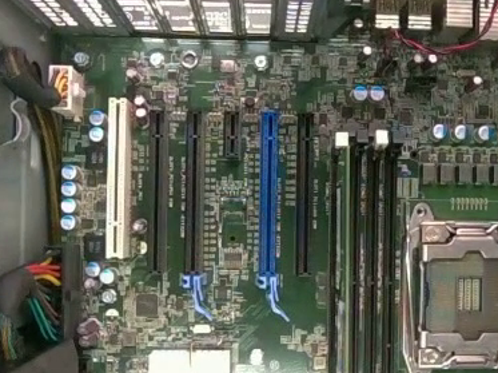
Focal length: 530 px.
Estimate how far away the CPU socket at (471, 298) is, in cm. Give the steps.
Real size: about 8.3 cm
Endpoints: (471, 222), (471, 368)
Size in the image = 368 - 222 = 146 px
Distance = focal length * real size / size in the image = 530 * 8.3 / 146 = 30.1 cm
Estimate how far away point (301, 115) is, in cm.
29.4
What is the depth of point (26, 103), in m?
0.256
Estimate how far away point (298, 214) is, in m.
0.297
